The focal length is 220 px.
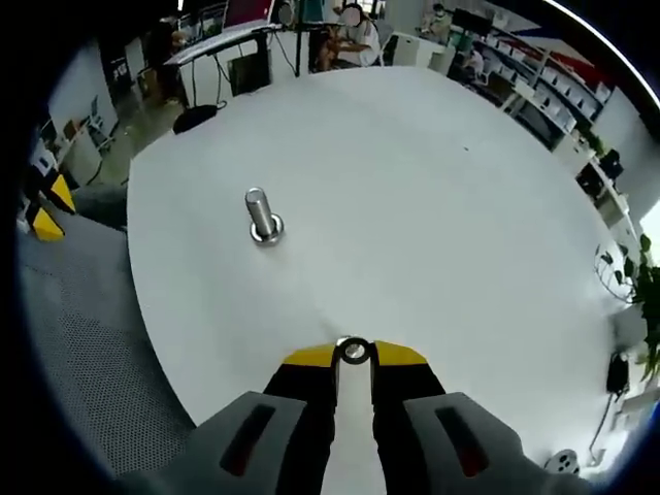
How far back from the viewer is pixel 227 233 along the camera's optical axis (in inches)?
8.96

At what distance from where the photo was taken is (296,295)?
8.02 inches

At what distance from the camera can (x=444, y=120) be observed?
1.389 feet

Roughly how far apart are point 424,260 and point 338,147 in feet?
0.69

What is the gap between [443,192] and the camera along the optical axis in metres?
0.29

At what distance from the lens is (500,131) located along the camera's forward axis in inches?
18.74

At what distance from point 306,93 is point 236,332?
510 mm

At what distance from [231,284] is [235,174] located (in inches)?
6.45

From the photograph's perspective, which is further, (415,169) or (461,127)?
(461,127)

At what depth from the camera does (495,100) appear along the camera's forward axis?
110.86 inches

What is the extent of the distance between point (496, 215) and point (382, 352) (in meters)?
0.32

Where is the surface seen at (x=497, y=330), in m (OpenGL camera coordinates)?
(0.181, -0.099, -0.200)

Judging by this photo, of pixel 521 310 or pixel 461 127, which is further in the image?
pixel 461 127

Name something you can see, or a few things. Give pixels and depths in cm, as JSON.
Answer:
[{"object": "washer", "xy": [354, 351], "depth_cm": 12.6}]

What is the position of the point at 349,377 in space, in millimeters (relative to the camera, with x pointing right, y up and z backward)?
(3, -117, -171)

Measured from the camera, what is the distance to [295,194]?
26.2 centimetres

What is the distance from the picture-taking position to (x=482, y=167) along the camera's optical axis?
13.58 inches

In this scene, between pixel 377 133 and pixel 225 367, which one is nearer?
pixel 225 367
